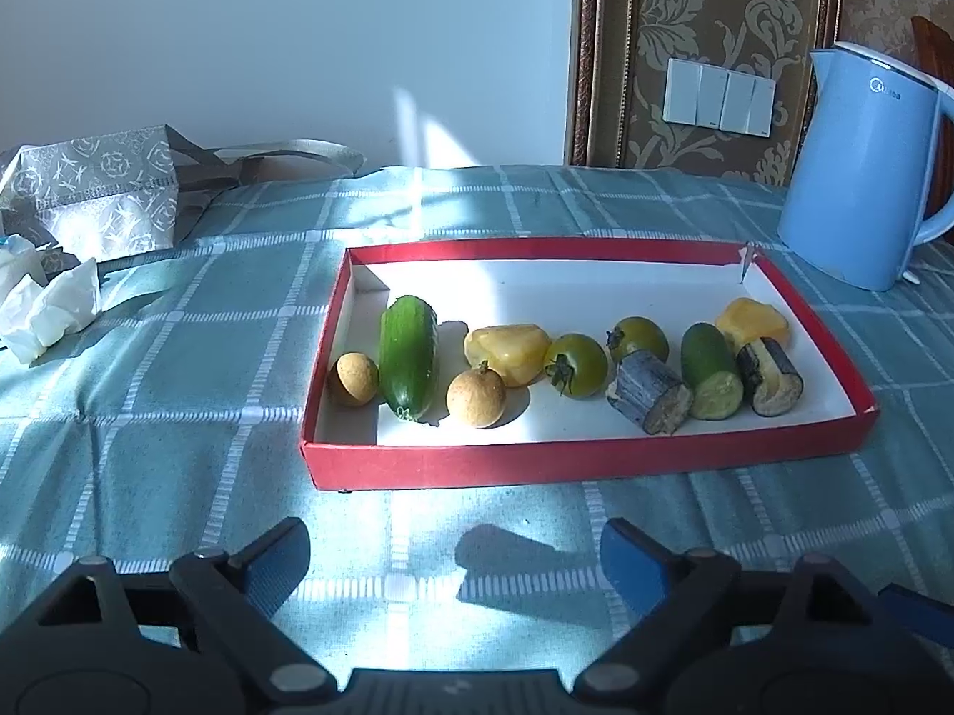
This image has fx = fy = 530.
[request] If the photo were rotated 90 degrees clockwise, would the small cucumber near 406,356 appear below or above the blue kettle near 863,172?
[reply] Above
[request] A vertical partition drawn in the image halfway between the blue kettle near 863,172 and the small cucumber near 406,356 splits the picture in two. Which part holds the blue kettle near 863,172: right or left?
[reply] Right
